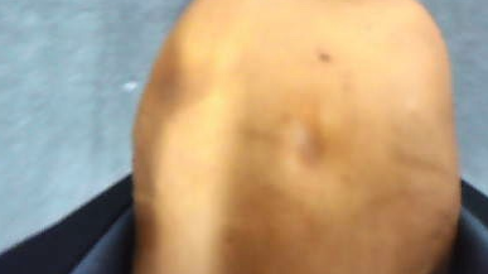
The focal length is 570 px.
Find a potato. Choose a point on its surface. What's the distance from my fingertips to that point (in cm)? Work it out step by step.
Where the fingertips would meet: at (299, 171), depth ≈ 13.4 cm
Potato: at (296, 176), depth ≈ 8.0 cm
Ahead = object depth - fingertip depth = 8.0 - 13.4 = -5.4 cm
Right of the fingertips ≈ 0.0 cm
Down from the fingertips ≈ -1.0 cm
Distance = √(ahead² + right² + down²) = √((-5.4)² + 0.0² + (-1.0)²) = 5.5 cm
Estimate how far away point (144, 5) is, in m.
0.159
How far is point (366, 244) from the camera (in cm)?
8.2
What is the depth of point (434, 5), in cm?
15.2
